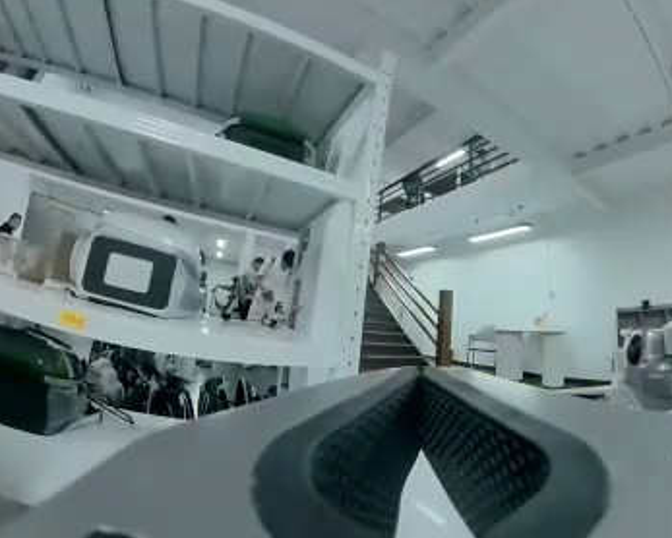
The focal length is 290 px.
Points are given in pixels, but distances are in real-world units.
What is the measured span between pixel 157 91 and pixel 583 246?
4486mm

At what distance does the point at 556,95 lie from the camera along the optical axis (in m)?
1.62

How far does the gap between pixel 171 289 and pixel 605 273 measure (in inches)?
164.77

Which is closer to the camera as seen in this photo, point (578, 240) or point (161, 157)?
point (161, 157)

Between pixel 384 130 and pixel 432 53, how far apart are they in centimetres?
134.6

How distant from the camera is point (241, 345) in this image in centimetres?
63.1

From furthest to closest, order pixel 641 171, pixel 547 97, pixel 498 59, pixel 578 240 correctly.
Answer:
1. pixel 578 240
2. pixel 641 171
3. pixel 547 97
4. pixel 498 59

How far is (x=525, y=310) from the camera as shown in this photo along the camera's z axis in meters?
3.65

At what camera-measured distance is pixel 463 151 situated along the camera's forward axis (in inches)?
150.92

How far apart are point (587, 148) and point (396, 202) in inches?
149.06

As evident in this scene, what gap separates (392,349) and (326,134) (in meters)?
3.31

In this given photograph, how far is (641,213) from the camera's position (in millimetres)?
2285

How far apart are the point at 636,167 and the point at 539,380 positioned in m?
2.98

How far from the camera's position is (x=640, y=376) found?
9.1 cm

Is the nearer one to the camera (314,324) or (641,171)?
(314,324)

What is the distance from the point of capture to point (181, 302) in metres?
0.77

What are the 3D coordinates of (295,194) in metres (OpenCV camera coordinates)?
(-0.127, -0.222, 0.882)

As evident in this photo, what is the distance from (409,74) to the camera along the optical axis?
1.61 metres

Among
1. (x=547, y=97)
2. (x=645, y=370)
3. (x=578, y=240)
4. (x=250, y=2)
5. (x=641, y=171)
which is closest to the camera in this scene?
(x=645, y=370)

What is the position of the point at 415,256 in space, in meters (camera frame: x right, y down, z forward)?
(1.619, -0.243, 5.884)

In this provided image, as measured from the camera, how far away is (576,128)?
1.88 metres

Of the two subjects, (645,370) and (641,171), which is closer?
(645,370)

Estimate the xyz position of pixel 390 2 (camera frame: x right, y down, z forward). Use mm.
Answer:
(236, -1614, 1339)
